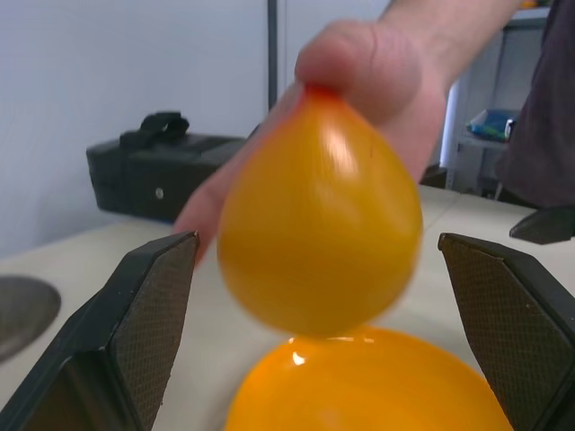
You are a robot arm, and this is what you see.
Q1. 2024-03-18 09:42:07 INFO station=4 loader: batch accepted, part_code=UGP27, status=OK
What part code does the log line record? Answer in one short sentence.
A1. The part code is UGP27.

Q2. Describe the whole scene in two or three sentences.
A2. A hand reaches in from the upper right holding a rounded, yellow-orange object with a red top, which is blurred and close to the camera. Below it on a pale tabletop is a bright orange, shiny round item, with dark gripper fingers on either side. A black case or box sits at the back near a light wall, and shelves are partly visible on the right.

Q3. camera to the spot at column 278, row 383 longer than camera to the spot at column 409, row 191? Reply YES or NO.
A3. YES.

Q4. depth of the spot at column 530, row 283
I need it in centimeters.
A4. ~6.7 cm.

Q5. how far away is the spot at column 103, row 160 from the camera in this shot
I need it in centimeters.
A5. ~54.2 cm.

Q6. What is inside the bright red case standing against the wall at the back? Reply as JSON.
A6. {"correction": "The case at the back is black, not red", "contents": "not visible"}

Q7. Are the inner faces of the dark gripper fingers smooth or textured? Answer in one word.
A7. Textured

Q8. camera distance: the spot at column 539, row 350 less than the fruit near column 320, row 225? Reply YES or NO.
A8. YES.

